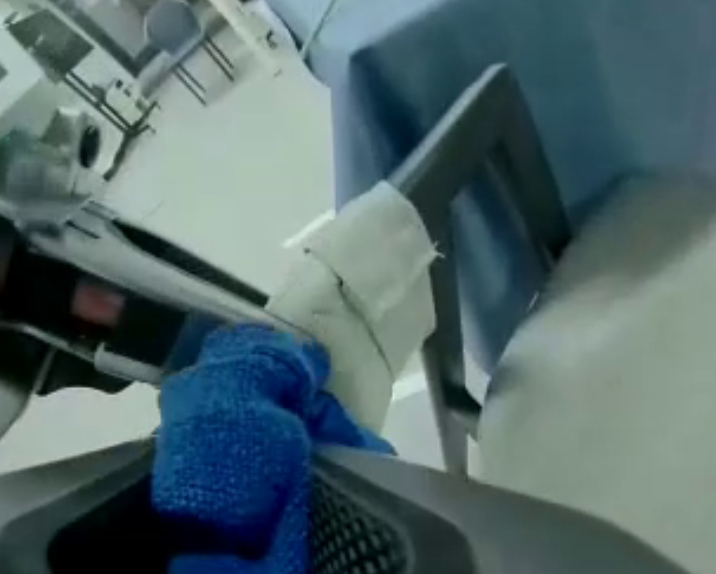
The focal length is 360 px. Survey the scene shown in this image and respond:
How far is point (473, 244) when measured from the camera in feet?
1.042

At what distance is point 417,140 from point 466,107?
6.3cm

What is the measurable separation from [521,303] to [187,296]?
1.178ft

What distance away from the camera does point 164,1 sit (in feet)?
6.853

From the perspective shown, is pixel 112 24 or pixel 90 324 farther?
pixel 112 24

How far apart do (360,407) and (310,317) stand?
55 millimetres

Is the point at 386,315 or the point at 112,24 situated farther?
the point at 112,24

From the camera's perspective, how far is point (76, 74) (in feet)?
8.342

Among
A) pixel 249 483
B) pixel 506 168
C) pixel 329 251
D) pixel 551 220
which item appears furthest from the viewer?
pixel 551 220

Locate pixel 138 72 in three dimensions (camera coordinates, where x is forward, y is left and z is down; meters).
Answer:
(4.301, 3.223, -3.443)

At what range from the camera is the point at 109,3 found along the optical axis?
3.389 meters

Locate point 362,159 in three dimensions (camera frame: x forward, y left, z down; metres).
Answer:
(0.252, -0.006, -0.090)

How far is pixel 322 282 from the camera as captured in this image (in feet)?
0.492

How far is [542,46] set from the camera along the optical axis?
216mm

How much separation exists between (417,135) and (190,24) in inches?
122.93

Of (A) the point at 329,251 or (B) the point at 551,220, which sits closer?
(A) the point at 329,251

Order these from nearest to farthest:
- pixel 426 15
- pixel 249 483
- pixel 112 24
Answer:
1. pixel 249 483
2. pixel 426 15
3. pixel 112 24

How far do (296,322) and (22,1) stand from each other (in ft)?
18.845

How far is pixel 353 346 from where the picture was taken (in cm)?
15.7

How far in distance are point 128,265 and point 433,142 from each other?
15.6cm

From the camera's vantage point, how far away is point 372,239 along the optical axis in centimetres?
16.2

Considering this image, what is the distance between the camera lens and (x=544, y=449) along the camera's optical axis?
0.841ft

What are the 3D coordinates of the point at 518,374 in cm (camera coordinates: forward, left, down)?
(30.3, -13.4, 7.1)
